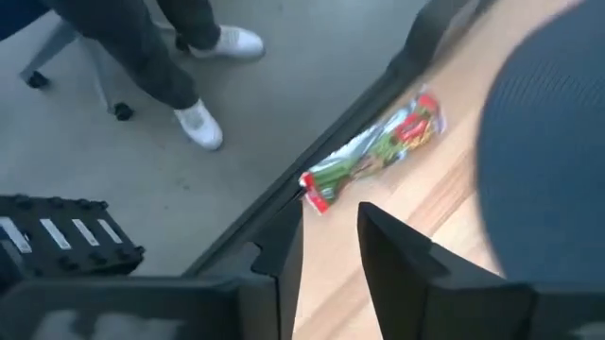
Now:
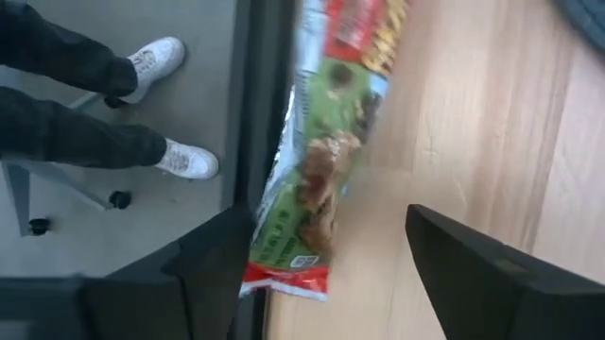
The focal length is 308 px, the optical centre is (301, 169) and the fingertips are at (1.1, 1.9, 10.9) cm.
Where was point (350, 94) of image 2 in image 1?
[393, 147]
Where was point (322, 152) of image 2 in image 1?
[372, 158]
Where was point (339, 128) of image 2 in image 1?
[380, 156]
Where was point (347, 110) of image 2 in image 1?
[389, 151]
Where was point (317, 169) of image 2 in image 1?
[366, 162]
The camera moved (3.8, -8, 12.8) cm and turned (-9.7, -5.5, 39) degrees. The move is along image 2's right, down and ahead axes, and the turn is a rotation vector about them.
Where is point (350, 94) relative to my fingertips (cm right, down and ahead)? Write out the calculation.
Match in image 1: (393, 147)
Lens distortion: small
Corrected for the turn = (393, 147) rotated by (9.7, 5.5, -39) degrees = (373, 28)
Shift in y = 28 − 94 = -66 px
Pixels from centre = 28 − 169 = -141 px
Depth = (focal length × move down − pixels from centre × move ahead) ÷ shift = (308 × (-8) − (-141) × 12.8) ÷ (-66) = (-2464 − (-1804.8)) ÷ (-66) = -659.2 ÷ (-66) = 10.0 cm
Right of the camera = (x − centre x) × depth ÷ focal length = (350 − 301) × 10.0 ÷ 308 = 1.6 cm
Down from the camera = (y − centre y) × depth ÷ focal length = (94 − 169) × 10.0 ÷ 308 = -2.4 cm
From the fingertips = (right, down, depth) − fingertips = (1.6, -2.4, 10.0) − (1.1, 1.9, 10.9) = (0.5, -4.3, -0.9) cm
Would the fingertips close on that exact spot? no
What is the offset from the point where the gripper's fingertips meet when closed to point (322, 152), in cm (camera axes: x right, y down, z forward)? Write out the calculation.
Match in image 1: (372, 158)
Lens distortion: small
Corrected for the turn = (372, 158) rotated by (9.7, 5.5, -39) degrees = (363, 53)
Shift in y = 53 − 152 = -99 px
Pixels from centre = 53 − 169 = -116 px
Depth = (focal length × move down − pixels from centre × move ahead) ÷ shift = (308 × (-8) − (-116) × 12.8) ÷ (-99) = (-2464 − (-1484.8)) ÷ (-99) = -979.2 ÷ (-99) = 9.9 cm
Right of the camera = (x − centre x) × depth ÷ focal length = (322 − 301) × 9.9 ÷ 308 = 0.7 cm
Down from the camera = (y − centre y) × depth ÷ focal length = (152 − 169) × 9.9 ÷ 308 = -0.5 cm
From the fingertips = (right, down, depth) − fingertips = (0.7, -0.5, 9.9) − (1.1, 1.9, 10.9) = (-0.4, -2.4, -1.0) cm
Would the fingertips close on that exact spot? no
